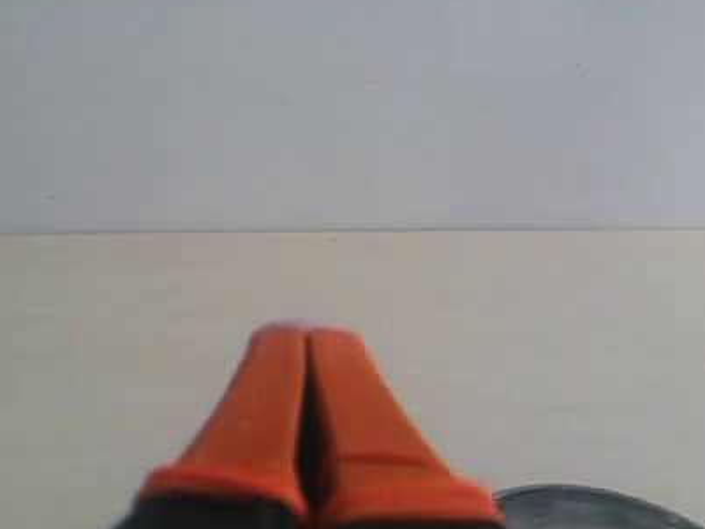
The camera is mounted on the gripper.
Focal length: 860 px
measured depth of pixel (332, 425) = 93mm.
measured depth of pixel (457, 178) = 729mm.
measured depth of pixel (191, 111) = 630mm.
measured depth of pixel (504, 104) = 688mm.
measured depth of pixel (201, 223) = 701mm.
measured depth of pixel (231, 43) = 601mm.
pixel (64, 528) depth = 486mm.
dist pixel (64, 528) to pixel (201, 223) = 280mm.
